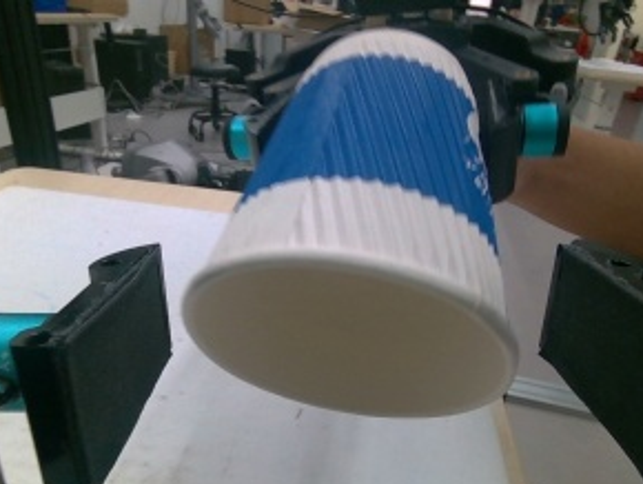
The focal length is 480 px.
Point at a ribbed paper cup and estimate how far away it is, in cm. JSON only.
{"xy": [342, 305], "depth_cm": 8.8}
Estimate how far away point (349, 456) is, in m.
0.253
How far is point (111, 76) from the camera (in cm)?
338.7
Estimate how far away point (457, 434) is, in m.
0.272
